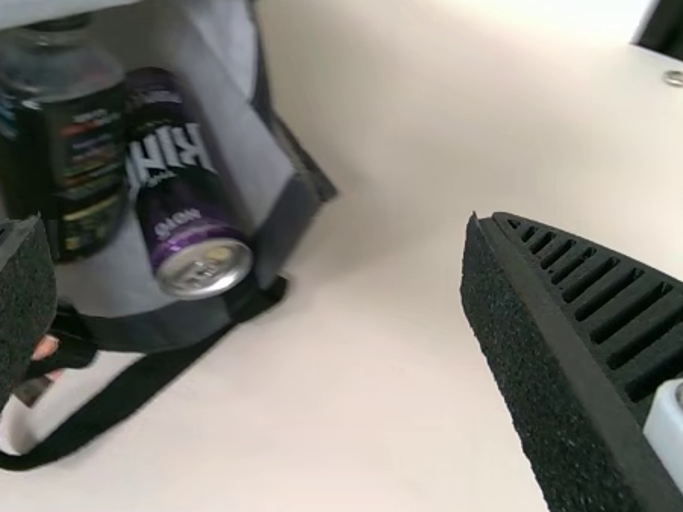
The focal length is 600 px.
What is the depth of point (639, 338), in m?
0.076
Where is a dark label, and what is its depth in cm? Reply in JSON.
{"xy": [59, 150], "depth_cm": 30.5}
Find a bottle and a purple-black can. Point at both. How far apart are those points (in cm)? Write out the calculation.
Bottle: pixel (52, 88), depth ≈ 28.8 cm
Purple-black can: pixel (200, 256), depth ≈ 31.7 cm
Offset in the image plane ≈ 10.8 cm
Depth offset = 31.7 - 28.8 = 2.9 cm
Distance = √(offset in the image plane² + depth offset²) = √(10.8² + 2.9²) = 11.2 cm
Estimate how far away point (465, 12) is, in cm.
46.6
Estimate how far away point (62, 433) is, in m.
0.331
